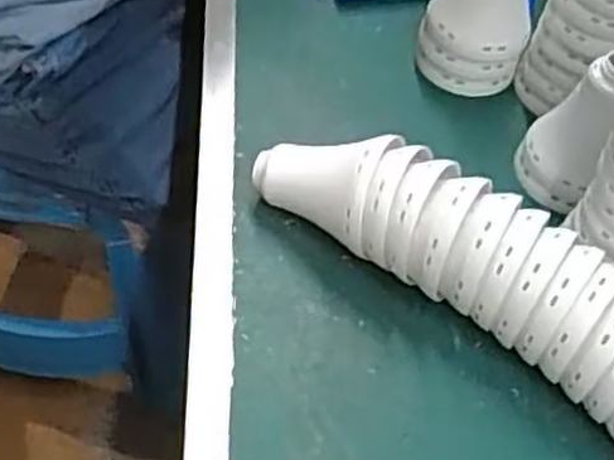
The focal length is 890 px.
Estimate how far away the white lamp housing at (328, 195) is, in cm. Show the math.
Edge pixels: (258, 154), (364, 198)
Real span ≈ 6.2 cm
Apparent span = √((364 - 258)² + (198 - 154)²) = 115 px
Depth = focal length × real span / apparent span = 890 × 6.2 / 115 = 48.0 cm
